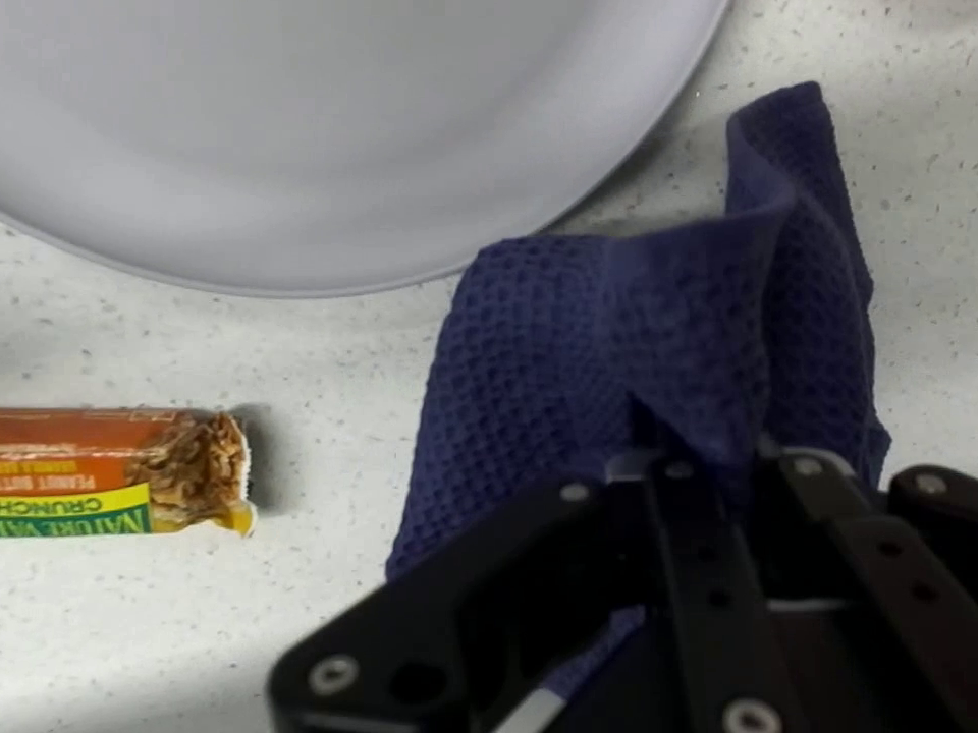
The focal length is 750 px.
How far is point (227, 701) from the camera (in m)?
0.349
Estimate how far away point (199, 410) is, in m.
0.266
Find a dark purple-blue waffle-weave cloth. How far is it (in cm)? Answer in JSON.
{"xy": [641, 337], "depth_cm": 12.9}
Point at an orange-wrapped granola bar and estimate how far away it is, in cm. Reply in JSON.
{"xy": [76, 472], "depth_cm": 23.8}
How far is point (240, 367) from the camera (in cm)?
26.4
